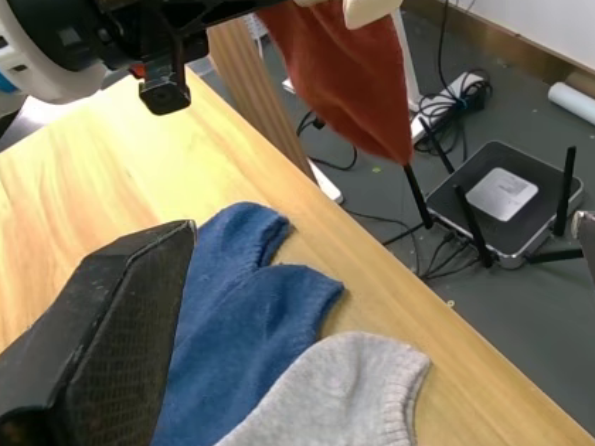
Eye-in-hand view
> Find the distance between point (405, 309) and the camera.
About 31.3 centimeters from the camera.
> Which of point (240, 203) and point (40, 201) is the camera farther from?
Point (40, 201), by depth.
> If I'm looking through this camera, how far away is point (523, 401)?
Roughly 26.5 centimeters.
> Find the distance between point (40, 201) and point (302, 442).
Estimated: 34.1 centimeters.
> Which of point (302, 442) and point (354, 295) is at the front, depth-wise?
Point (302, 442), it seems.
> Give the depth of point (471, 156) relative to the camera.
The depth is 115.9 centimeters.
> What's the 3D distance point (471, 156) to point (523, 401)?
The distance is about 96.1 centimeters.
